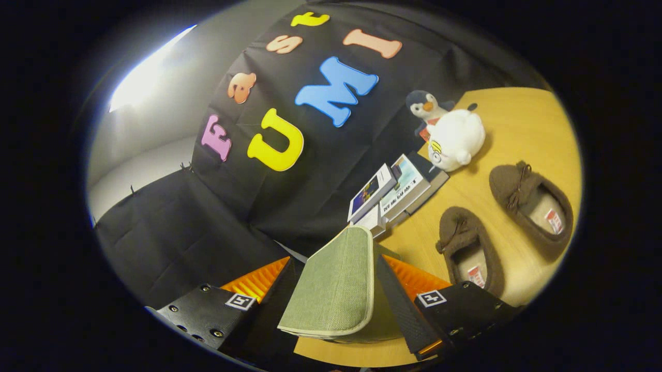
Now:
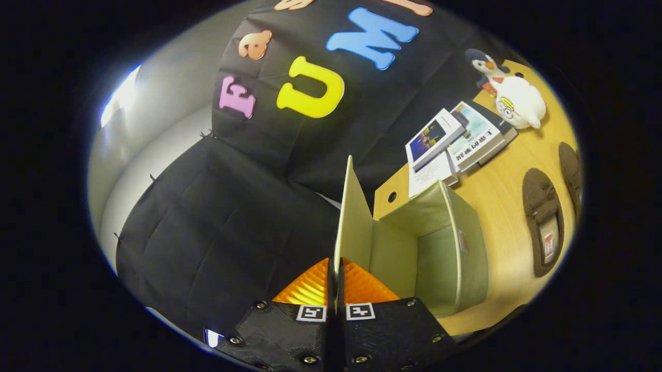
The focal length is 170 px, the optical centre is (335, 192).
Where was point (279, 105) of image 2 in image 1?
[249, 154]
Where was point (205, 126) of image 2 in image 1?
[186, 157]
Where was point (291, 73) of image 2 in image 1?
[263, 124]
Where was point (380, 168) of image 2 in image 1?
[330, 222]
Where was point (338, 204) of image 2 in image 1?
[293, 252]
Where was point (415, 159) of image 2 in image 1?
[353, 212]
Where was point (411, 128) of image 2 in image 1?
[358, 184]
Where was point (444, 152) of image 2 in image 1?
[376, 205]
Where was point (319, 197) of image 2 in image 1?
[277, 244]
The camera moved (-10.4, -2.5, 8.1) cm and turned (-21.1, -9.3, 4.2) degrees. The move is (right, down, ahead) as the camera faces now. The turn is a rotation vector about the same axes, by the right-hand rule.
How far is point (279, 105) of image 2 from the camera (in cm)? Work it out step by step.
Match in image 1: (249, 154)
Lens distortion: too large to triangulate
Depth: about 72.4 cm
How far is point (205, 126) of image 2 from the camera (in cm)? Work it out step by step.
Match in image 1: (186, 157)
Lens distortion: too large to triangulate
Depth: about 91.9 cm
